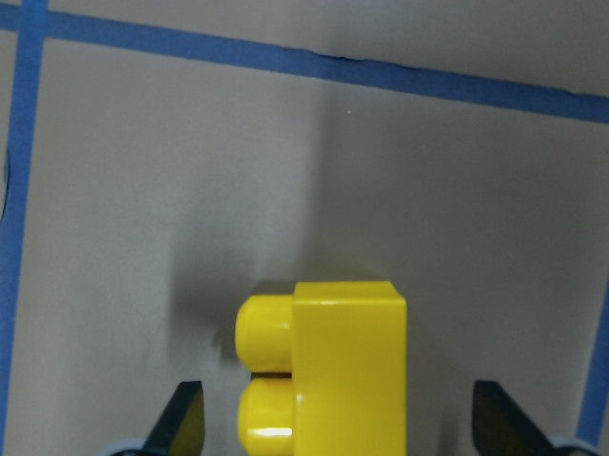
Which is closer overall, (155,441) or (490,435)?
(155,441)

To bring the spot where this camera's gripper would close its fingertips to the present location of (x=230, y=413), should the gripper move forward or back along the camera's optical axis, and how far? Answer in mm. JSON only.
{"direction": "forward", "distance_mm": 20}

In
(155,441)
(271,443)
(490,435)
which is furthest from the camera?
(271,443)

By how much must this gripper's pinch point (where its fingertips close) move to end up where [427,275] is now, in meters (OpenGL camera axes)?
(0.035, 0.040, -0.015)

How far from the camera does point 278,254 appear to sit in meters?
0.17

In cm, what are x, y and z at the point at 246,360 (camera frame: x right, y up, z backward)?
(-2.1, -4.6, -15.6)

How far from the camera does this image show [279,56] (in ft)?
0.55

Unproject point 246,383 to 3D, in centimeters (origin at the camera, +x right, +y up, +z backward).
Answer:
(-2.4, -6.3, -18.0)

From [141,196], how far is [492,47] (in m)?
0.15

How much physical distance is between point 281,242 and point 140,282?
0.191 feet

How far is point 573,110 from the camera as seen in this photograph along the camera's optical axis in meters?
0.17

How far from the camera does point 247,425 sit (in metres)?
0.16

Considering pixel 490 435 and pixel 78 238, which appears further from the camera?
pixel 78 238

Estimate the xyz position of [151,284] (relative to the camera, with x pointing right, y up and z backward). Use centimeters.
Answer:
(-6.2, -2.2, -17.5)

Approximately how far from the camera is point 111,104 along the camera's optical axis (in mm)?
169

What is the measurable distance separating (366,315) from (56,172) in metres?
0.13

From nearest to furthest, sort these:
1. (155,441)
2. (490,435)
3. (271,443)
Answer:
(155,441) → (490,435) → (271,443)

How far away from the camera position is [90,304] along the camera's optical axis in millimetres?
176

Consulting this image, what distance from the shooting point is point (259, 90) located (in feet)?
0.55

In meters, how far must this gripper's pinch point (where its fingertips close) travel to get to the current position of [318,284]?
0.04

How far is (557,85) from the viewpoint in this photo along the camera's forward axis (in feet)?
0.55

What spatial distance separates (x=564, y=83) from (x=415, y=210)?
0.244ft

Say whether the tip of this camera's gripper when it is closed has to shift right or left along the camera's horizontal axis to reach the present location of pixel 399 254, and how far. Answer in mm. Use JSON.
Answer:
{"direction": "right", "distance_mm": 24}

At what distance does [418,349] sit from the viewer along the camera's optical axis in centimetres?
17.8

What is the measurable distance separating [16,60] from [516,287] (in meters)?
0.21

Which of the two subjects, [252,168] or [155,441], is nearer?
[155,441]
